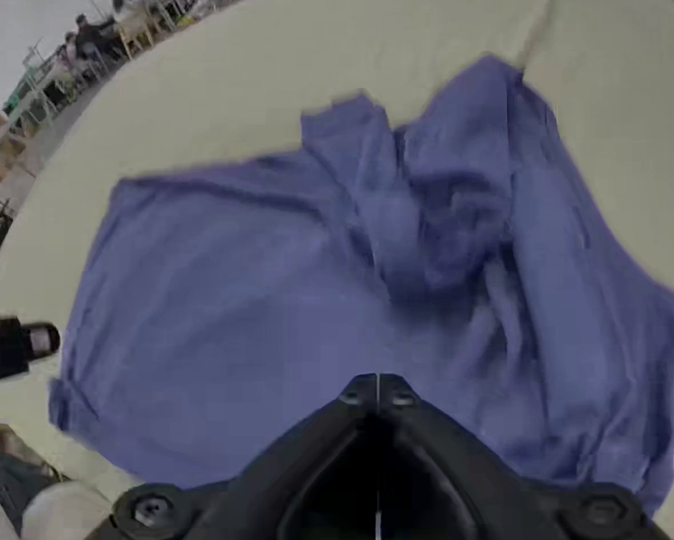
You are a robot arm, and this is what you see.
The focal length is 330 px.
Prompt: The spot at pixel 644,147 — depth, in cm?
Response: 18.7 cm

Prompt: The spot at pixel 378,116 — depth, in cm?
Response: 29.3 cm

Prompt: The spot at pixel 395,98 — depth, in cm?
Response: 31.5 cm

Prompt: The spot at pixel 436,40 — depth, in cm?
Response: 35.3 cm

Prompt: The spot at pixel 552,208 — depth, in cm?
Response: 19.1 cm

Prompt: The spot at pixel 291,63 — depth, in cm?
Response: 44.1 cm

